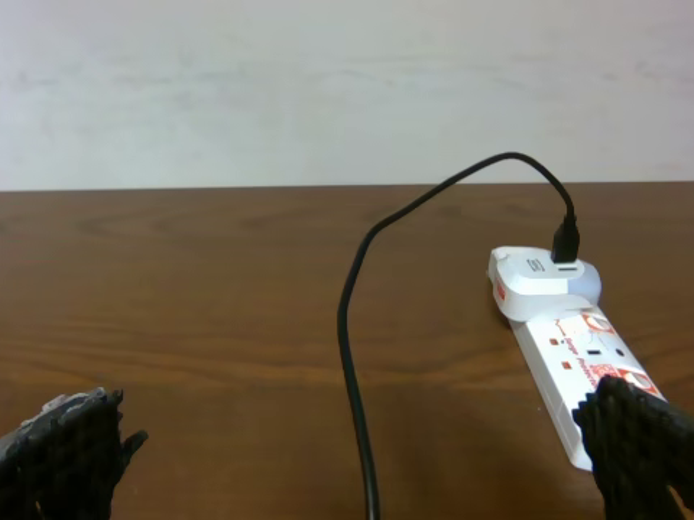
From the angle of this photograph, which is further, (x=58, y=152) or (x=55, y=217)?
(x=58, y=152)

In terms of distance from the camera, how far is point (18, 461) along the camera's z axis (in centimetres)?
6.8

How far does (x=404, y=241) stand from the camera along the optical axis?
18.97 inches

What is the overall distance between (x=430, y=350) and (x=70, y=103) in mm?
535

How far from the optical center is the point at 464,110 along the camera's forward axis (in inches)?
22.40

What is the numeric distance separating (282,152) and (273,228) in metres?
0.13

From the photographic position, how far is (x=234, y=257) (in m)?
0.47

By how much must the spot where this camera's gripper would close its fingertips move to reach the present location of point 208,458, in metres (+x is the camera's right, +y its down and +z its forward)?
(-0.080, 0.083, 0.181)

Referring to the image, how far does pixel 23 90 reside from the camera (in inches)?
22.34

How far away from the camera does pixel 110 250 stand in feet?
1.62

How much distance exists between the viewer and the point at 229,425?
0.29m

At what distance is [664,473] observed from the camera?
0.246 feet

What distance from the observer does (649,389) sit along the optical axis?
28.8 centimetres

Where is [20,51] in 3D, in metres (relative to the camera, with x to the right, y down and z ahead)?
(-0.386, -0.247, 0.543)

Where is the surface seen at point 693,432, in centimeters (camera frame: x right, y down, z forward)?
(5.3, 2.6, 7.2)

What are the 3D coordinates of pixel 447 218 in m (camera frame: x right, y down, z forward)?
(0.111, -0.046, 0.522)

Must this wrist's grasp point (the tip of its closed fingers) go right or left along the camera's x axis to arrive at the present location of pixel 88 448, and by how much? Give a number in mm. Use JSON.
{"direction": "left", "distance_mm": 44}

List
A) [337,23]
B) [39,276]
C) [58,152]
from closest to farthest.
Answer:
[39,276] → [337,23] → [58,152]

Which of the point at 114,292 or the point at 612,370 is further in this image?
the point at 114,292

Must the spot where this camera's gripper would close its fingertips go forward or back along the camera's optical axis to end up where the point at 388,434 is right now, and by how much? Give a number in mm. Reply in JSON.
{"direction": "forward", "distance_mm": 192}

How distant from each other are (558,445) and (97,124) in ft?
2.00

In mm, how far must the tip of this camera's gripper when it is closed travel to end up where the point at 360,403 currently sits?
219

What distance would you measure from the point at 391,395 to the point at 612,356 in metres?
0.15

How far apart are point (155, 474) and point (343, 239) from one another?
0.29 meters

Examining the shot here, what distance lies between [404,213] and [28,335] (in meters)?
0.38

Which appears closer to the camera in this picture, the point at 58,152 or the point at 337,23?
the point at 337,23

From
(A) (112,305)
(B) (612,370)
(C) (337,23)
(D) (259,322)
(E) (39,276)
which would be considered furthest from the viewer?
(C) (337,23)
